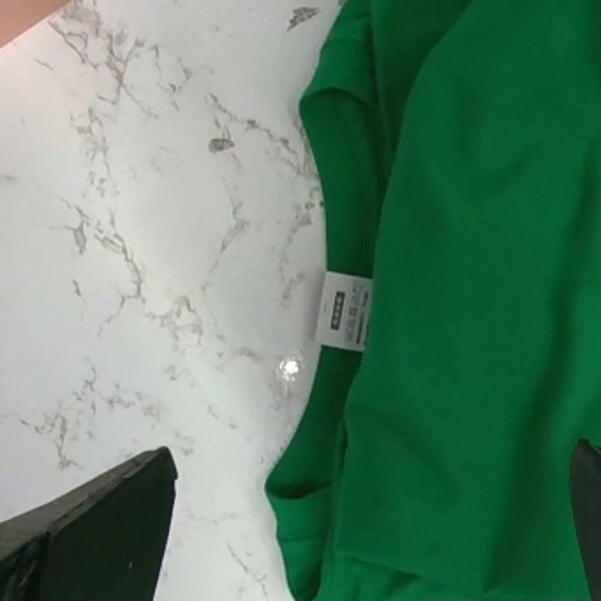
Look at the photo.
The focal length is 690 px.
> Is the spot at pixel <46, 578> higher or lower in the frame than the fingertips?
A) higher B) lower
B
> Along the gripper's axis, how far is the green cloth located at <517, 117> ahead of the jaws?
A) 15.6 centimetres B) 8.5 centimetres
A
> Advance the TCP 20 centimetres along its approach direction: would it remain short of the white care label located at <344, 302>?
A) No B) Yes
A
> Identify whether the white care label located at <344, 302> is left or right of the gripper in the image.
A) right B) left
B
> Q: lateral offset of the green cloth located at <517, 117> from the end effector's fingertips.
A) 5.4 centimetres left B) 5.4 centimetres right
B
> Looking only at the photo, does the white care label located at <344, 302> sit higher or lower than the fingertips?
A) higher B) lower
A
